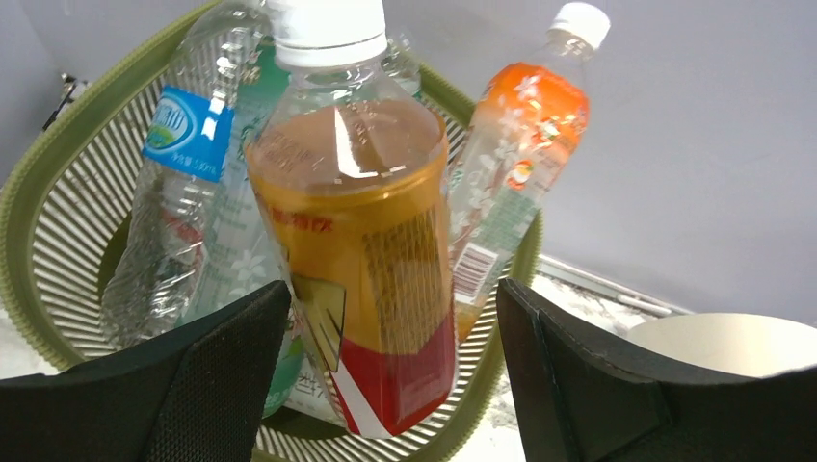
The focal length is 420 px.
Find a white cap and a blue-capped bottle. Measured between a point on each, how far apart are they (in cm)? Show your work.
White cap: pixel (328, 31), depth ≈ 11.3 cm
Blue-capped bottle: pixel (151, 286), depth ≈ 21.5 cm
Difference in the image plane ≈ 13.9 cm
Depth difference = 21.5 − 11.3 = 10.2 cm
Total distance = √(difference in the image plane² + depth difference²) = √(13.9² + 10.2²) = 17.2 cm
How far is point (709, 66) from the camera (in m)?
0.302
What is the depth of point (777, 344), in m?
0.458
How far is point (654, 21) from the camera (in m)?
0.280
